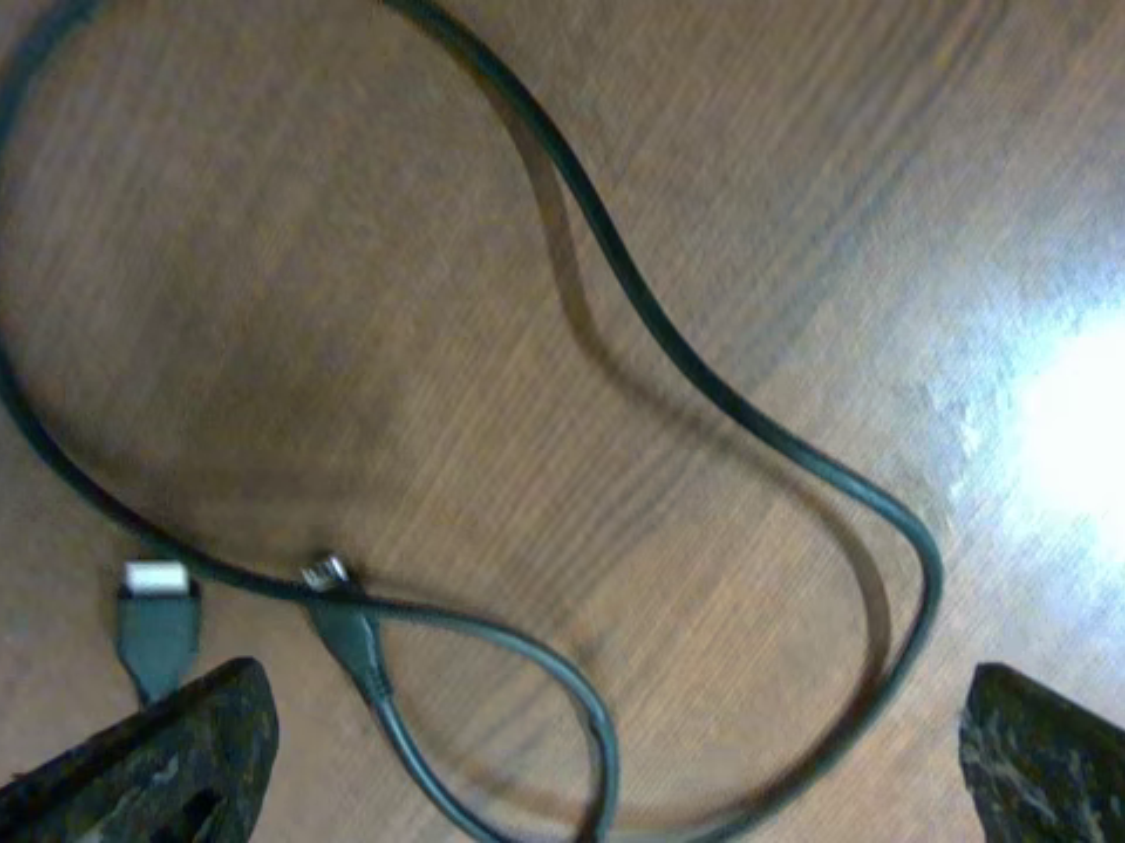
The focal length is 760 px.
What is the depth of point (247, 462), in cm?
22.0
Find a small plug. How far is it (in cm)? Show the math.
Pixel: (155, 595)
Edge pixels: (118, 634), (198, 634)
Size in the image = 198 - 118 = 80 px
True size ≈ 2.2 cm
Distance = focal length × true size / size in the image = 760 × 2.2 / 80 = 20.9 cm
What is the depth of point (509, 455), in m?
0.22
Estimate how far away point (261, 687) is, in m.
0.09
